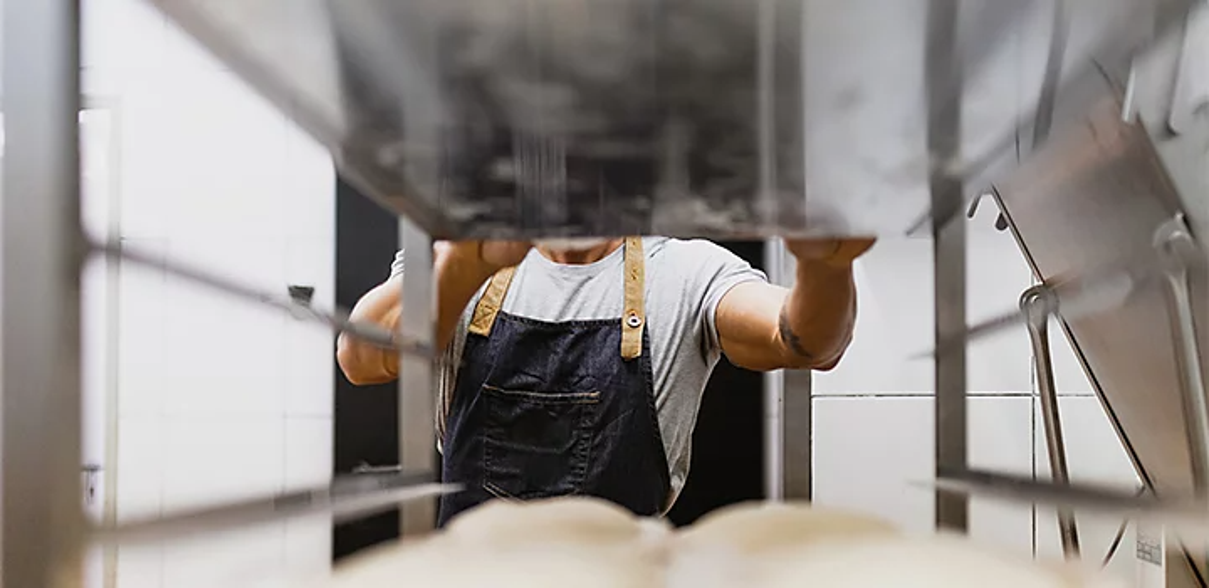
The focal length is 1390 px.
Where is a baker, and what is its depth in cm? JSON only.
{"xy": [600, 353], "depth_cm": 231.2}
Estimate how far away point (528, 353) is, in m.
2.31
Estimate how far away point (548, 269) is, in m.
2.34
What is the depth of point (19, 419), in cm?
107.1
